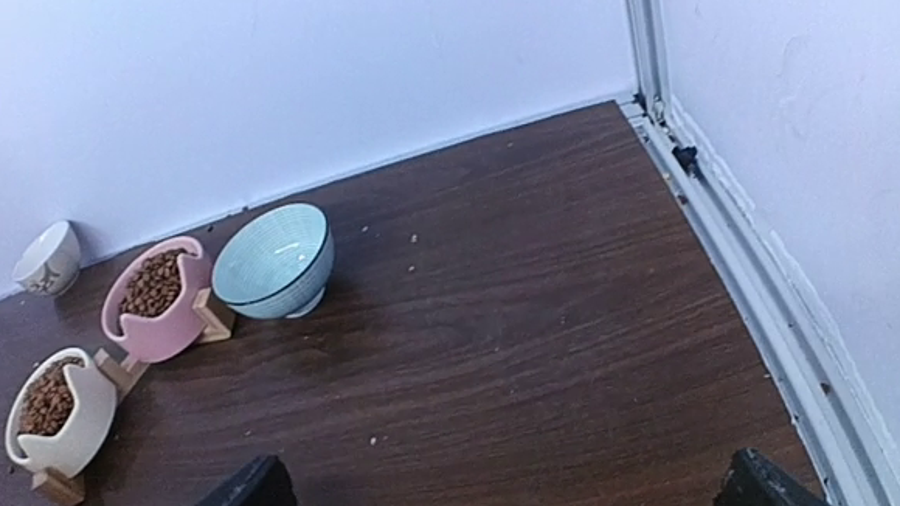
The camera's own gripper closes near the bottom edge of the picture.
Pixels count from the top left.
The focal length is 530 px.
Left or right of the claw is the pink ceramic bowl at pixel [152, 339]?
The answer is left.
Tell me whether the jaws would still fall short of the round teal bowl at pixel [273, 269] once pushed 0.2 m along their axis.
Yes
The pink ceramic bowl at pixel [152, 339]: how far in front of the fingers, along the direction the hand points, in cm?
Close to 23.2 cm.
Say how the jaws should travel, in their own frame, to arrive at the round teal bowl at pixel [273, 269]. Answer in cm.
Move the gripper 19.6 cm left, 13.3 cm down and 30.6 cm forward.
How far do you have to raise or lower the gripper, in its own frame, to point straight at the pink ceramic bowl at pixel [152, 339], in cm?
Move the gripper 16.4 cm down.
